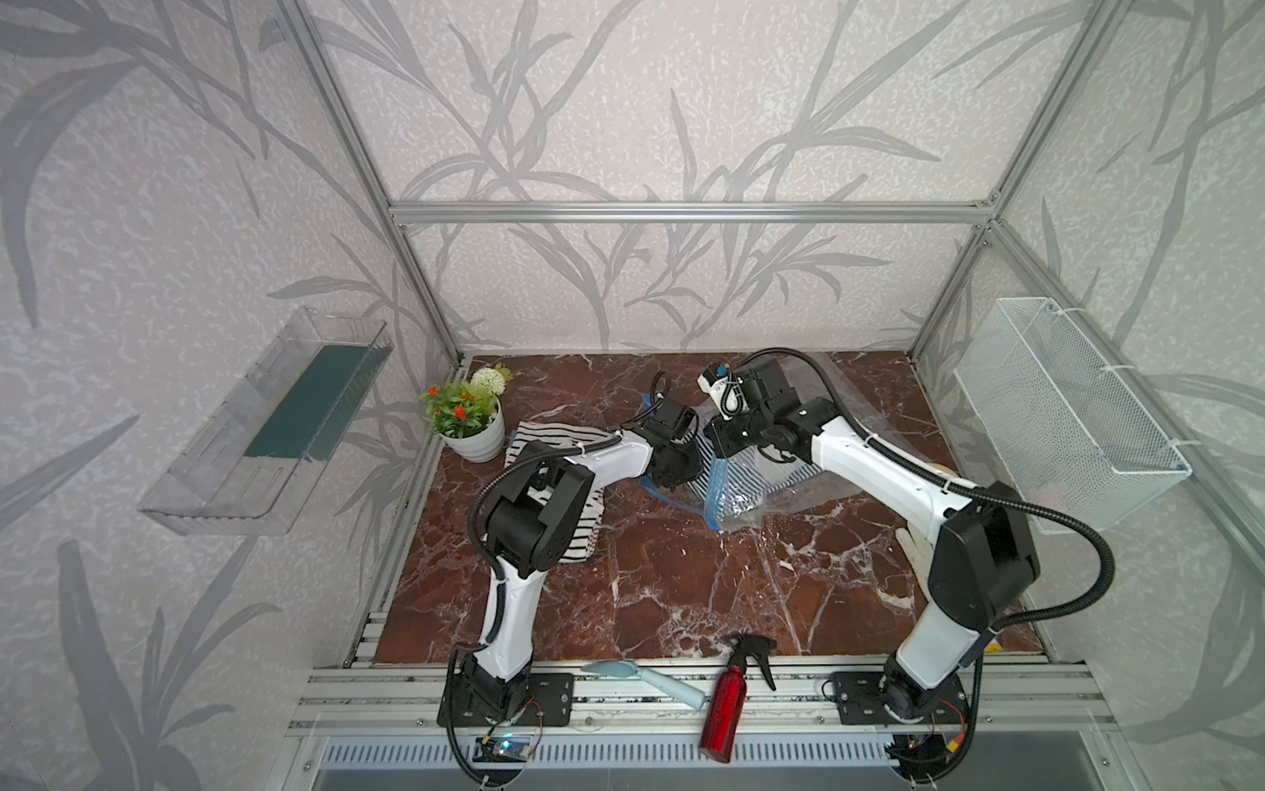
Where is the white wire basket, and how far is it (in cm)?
(1072, 436), 65.6 cm
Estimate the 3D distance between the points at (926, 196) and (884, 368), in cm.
41.1
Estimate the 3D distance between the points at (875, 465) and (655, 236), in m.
0.689
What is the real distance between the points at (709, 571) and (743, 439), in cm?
29.0
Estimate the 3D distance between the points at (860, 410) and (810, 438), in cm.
57.8
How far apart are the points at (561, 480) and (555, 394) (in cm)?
58.7
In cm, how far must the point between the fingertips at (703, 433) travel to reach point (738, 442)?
11.6
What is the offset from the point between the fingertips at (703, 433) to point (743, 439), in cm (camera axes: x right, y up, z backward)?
5.3, -0.1, 12.3
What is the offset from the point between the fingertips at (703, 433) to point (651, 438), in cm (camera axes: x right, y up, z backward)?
-8.9, 0.1, 11.6
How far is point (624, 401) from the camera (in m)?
1.137
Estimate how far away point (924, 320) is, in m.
1.196
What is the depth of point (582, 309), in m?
1.179
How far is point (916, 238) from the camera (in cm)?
103.4
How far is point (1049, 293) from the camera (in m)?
0.814
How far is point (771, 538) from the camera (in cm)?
92.5
